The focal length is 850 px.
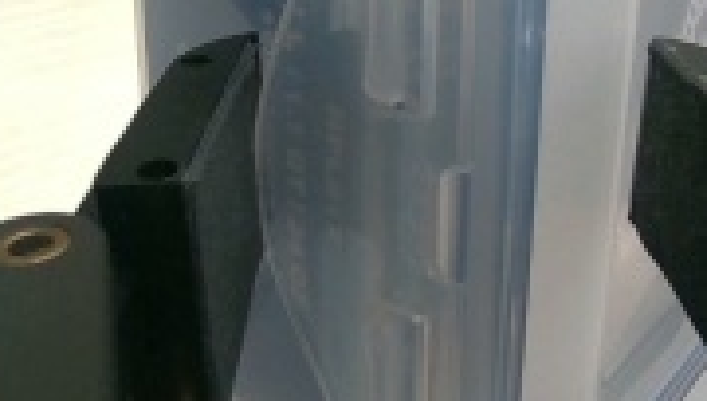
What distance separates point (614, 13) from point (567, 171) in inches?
1.16

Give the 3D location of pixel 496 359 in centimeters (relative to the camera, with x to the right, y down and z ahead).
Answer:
(2.0, 2.2, 11.9)

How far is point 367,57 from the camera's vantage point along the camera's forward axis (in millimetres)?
115

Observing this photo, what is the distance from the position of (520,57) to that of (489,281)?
32 mm

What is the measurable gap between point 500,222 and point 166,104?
4.5cm

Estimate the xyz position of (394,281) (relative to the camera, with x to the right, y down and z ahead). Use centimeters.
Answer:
(0.6, 1.2, 12.6)

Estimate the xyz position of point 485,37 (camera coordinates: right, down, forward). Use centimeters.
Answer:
(1.6, -2.0, 10.2)

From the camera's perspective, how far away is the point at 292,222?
138 mm

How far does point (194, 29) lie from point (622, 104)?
0.077 metres

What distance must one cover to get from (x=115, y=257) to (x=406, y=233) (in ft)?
0.159

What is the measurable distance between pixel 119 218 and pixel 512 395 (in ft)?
0.211

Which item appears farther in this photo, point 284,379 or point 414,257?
point 284,379

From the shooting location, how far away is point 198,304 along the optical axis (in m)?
0.084

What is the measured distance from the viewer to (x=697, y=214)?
3.86 inches

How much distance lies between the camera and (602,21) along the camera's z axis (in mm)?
134

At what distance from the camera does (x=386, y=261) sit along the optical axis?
126mm

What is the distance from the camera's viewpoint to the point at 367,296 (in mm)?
131

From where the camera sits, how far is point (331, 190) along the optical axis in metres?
0.130

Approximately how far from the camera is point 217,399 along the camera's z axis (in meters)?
0.089
